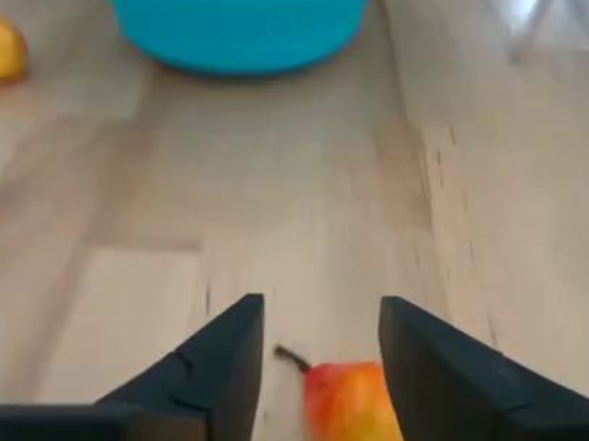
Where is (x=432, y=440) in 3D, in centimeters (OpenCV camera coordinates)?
(2.3, 3.7, 7.8)

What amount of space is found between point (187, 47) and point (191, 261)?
11.6cm

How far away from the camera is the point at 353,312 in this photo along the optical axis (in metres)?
0.169

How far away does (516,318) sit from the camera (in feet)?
0.564

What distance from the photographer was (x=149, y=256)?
18.0cm

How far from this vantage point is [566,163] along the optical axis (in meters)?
0.231

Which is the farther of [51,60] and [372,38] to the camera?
[372,38]

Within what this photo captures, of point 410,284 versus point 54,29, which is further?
point 54,29

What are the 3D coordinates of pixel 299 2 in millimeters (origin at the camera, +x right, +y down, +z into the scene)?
(2, -97, 213)

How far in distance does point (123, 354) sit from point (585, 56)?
31.9cm

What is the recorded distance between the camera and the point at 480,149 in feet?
0.769

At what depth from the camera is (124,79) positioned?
25.5 cm

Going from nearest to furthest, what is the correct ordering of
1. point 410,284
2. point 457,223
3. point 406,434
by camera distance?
point 406,434 < point 410,284 < point 457,223

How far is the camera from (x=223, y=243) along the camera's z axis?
186 millimetres

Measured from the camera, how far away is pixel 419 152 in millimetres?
230

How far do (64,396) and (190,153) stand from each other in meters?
0.117

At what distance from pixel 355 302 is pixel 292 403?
0.044 m

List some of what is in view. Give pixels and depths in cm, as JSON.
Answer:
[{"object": "small red-orange fruit", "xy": [349, 414], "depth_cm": 12.0}]
